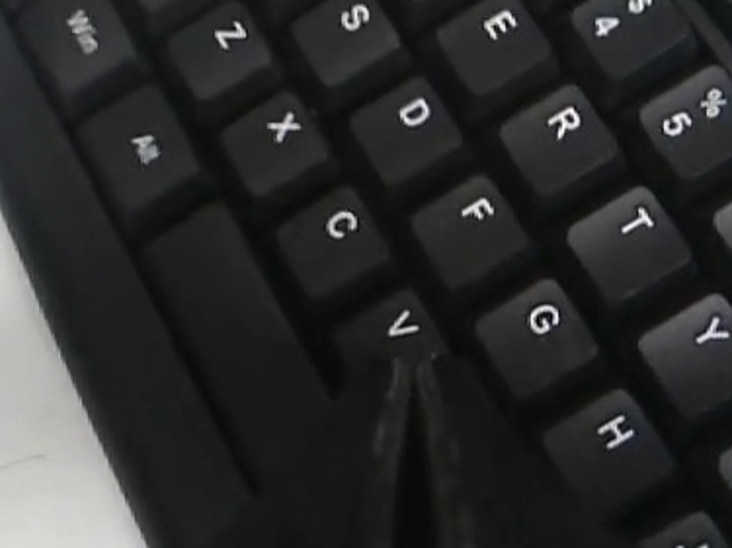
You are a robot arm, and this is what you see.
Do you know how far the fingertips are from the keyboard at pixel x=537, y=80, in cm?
about 6 centimeters

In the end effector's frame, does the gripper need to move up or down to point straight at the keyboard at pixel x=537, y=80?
up

